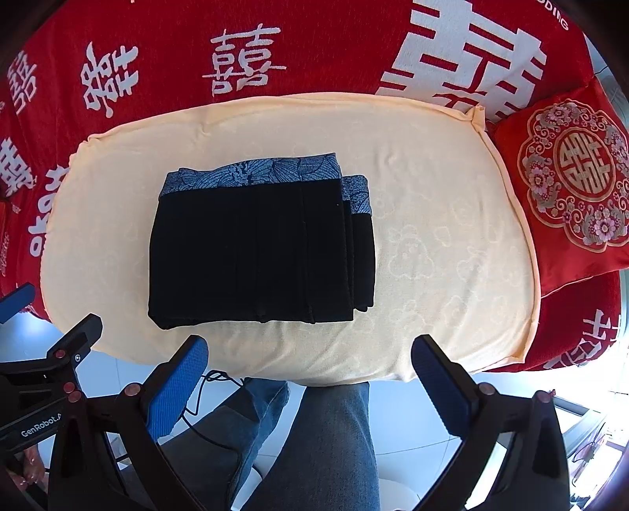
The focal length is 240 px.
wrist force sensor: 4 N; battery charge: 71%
From the camera, how far is the cushion at column 452, row 244?

33.4 cm

Need depth of the spot at pixel column 243, row 80 from the camera.

33.7 cm

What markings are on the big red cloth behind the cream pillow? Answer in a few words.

White Chinese characters

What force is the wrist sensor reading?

The wrist force sensor reads 4 N.

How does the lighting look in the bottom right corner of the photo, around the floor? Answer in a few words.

Very bright, partly washed out

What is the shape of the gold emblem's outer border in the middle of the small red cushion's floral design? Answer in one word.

Round

distance camera the spot at pixel column 458, row 345

32.3 cm

